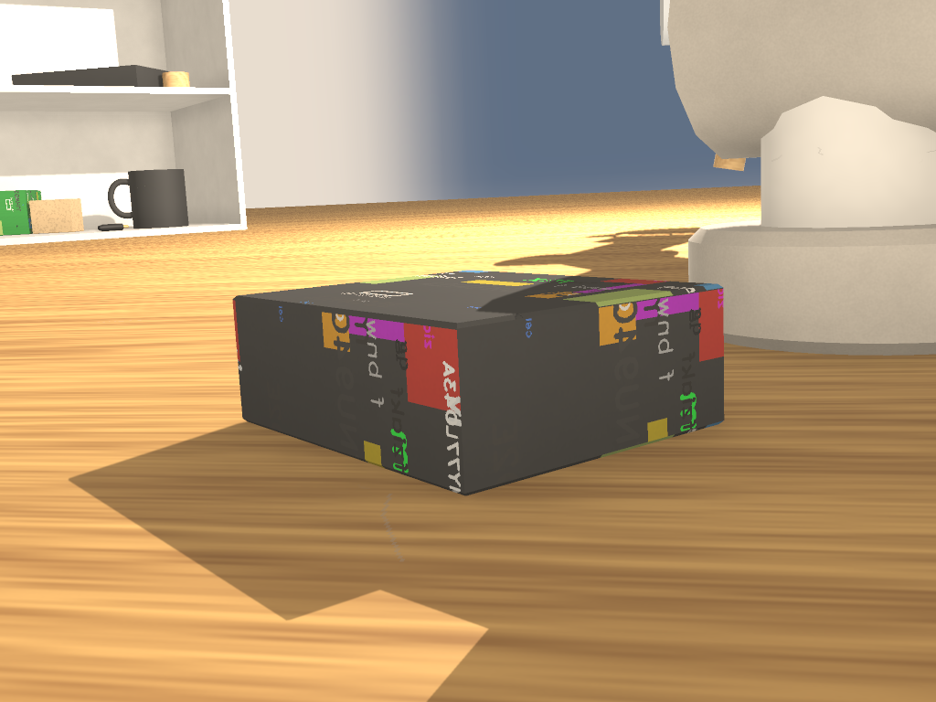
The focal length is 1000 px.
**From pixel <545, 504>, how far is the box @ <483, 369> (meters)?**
About 0.025 m

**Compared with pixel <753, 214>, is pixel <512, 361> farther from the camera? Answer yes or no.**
No

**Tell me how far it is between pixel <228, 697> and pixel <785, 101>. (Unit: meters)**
About 0.258 m

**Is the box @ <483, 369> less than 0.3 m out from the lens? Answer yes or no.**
Yes

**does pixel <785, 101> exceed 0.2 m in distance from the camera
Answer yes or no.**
Yes

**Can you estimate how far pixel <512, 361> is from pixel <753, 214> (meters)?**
About 1.214 m

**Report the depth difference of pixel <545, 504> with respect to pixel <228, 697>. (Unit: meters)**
About 0.059 m

